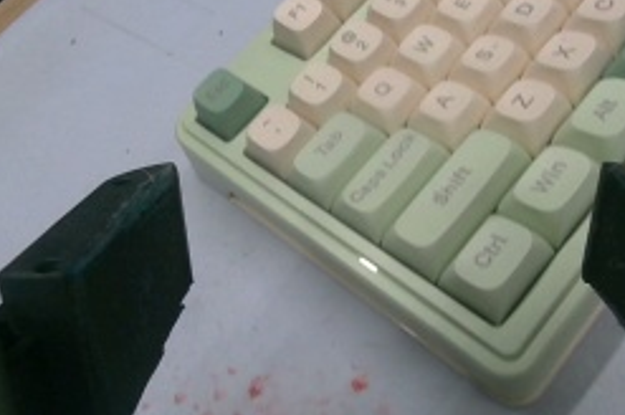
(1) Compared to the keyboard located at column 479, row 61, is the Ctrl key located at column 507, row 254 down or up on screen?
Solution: Down
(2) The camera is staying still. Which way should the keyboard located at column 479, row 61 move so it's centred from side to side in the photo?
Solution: Left
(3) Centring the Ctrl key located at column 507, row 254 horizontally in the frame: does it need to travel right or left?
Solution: Left
